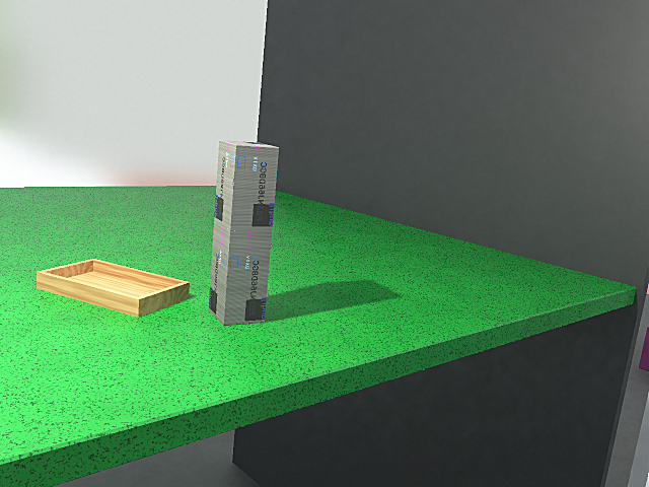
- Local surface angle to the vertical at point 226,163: 0 deg
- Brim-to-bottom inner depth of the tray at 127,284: 1.4 centimetres
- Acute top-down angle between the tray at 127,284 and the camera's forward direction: 66 deg
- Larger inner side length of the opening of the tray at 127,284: 13.6 centimetres
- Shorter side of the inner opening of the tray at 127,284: 7.5 centimetres
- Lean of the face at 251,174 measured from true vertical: 0 deg
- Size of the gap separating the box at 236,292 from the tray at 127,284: 4.2 centimetres
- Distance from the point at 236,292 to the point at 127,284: 16.8 centimetres
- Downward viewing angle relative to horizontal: 12 deg
